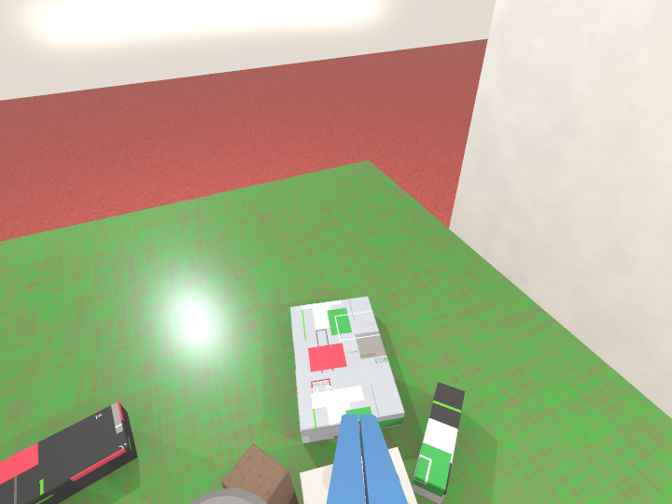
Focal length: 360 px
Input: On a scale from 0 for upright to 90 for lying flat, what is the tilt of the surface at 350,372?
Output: ~90 deg
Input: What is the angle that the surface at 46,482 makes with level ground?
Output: ~0 deg
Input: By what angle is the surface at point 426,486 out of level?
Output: ~89 deg
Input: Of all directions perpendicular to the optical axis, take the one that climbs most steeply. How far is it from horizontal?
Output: ~51 deg
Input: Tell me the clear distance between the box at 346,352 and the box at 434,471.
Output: ~1.8 cm
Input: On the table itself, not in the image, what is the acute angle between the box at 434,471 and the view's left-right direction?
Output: ~66 deg
